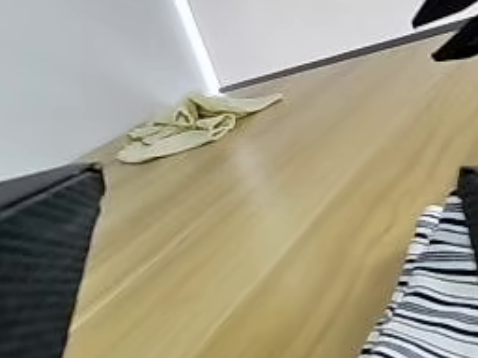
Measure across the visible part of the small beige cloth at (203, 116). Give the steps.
Real size ≈ 22.6 cm
Endpoints: (125, 143), (270, 95)
Apparent size = √((270 - 125)² + (143 - 95)²) = 153 px
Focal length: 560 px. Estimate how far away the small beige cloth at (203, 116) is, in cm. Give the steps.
Depth = focal length × real size / apparent size = 560 × 22.6 / 153 = 82.7 cm
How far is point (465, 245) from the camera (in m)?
0.302
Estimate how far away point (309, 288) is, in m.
0.327
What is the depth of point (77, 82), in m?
0.880
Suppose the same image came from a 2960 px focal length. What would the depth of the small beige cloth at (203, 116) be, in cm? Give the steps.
Depth = focal length × real size / apparent size = 2960 × 22.6 / 153 = 437.2 cm
